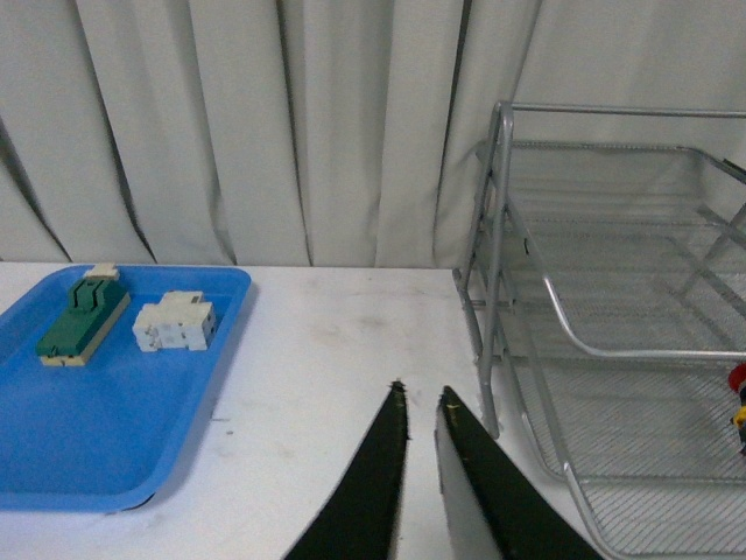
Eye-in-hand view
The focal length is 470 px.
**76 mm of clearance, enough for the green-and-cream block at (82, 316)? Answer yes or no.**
yes

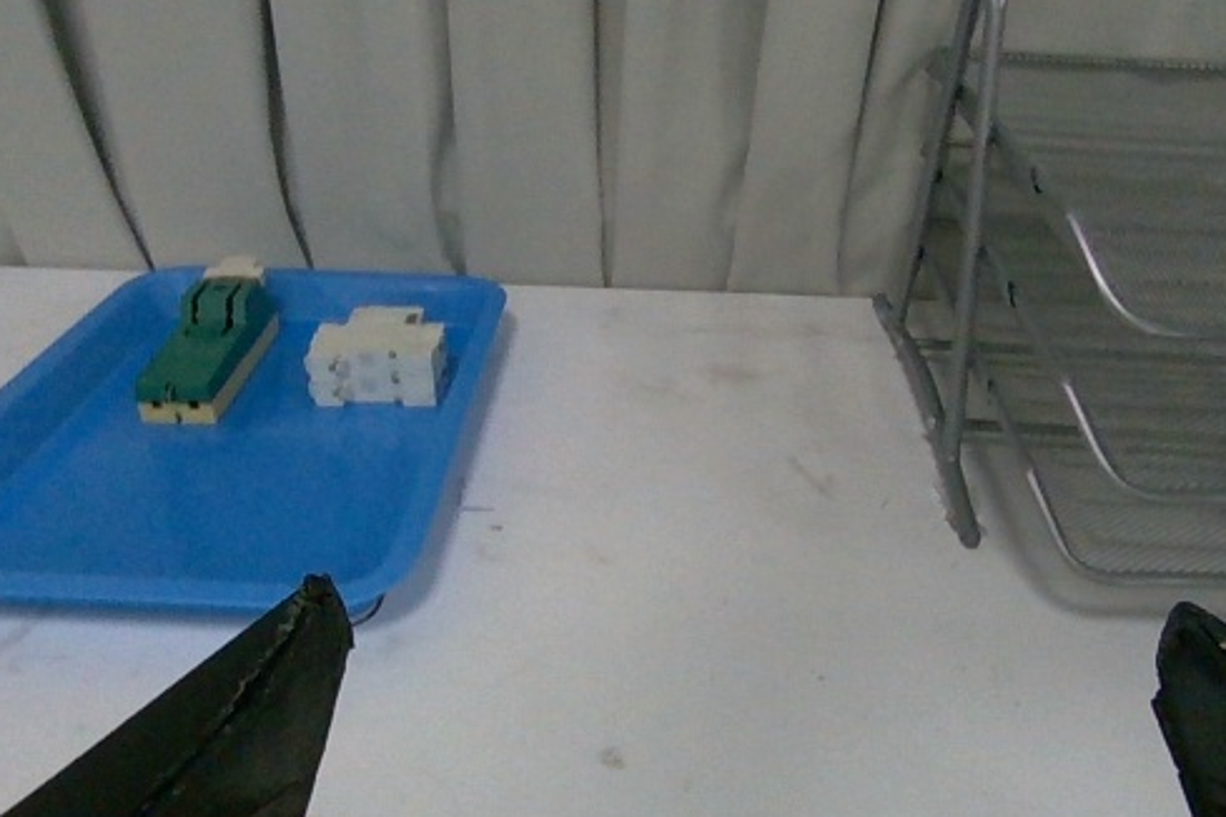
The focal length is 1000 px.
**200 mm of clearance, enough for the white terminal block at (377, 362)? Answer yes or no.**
yes

